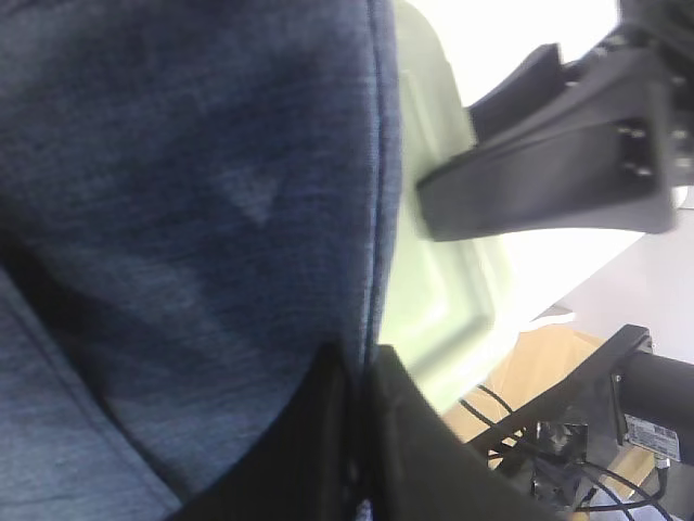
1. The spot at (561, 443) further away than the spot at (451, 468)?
Yes.
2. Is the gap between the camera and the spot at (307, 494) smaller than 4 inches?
Yes.
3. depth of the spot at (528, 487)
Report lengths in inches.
22.1 inches.
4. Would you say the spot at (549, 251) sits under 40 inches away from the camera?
Yes.
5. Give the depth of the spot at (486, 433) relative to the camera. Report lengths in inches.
22.8 inches.
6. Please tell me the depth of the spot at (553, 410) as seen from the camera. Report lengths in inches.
21.3 inches.
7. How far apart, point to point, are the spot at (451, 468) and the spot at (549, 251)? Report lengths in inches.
20.2 inches.
